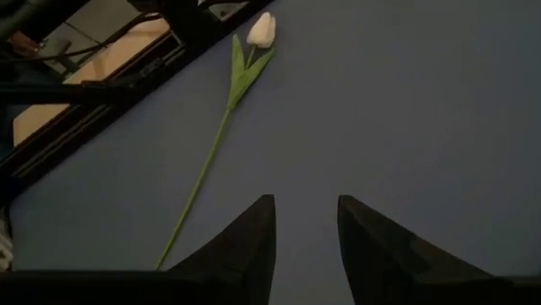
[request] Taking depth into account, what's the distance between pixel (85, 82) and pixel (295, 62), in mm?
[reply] Somewhere around 277 millimeters.
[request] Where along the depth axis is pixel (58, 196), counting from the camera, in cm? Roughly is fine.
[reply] Roughly 42 centimeters.
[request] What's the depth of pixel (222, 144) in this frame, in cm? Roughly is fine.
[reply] That's 36 centimeters.
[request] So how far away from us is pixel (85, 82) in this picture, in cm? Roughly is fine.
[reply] 41 centimeters or so.
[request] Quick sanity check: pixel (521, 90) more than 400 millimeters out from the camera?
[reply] No
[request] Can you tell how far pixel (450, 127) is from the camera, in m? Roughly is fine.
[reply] Approximately 0.28 meters.
